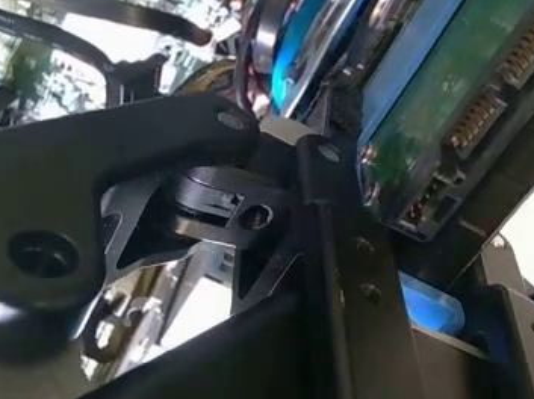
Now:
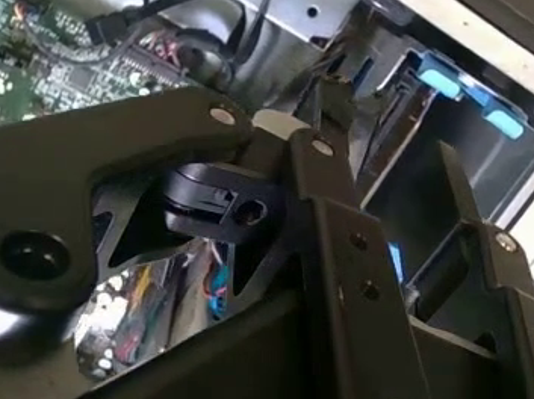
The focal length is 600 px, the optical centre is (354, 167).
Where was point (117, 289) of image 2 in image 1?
hidden
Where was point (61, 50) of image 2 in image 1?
out of view
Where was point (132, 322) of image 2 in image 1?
hidden
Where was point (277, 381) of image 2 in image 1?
on the gripper
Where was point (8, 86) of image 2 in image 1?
out of view
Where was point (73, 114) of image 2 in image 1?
on the gripper
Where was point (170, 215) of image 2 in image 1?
on the gripper
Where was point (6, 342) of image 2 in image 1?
on the gripper
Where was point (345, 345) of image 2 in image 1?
on the gripper
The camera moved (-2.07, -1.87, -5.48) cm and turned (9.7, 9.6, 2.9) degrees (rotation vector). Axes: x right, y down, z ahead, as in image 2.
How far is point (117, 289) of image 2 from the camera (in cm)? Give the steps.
Same point in image 1: hidden, so can't triangulate
Depth by eye ≈ 37.6 cm
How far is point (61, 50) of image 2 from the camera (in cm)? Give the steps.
Same point in image 1: out of view, so can't triangulate
Depth by eye ≈ 32.5 cm
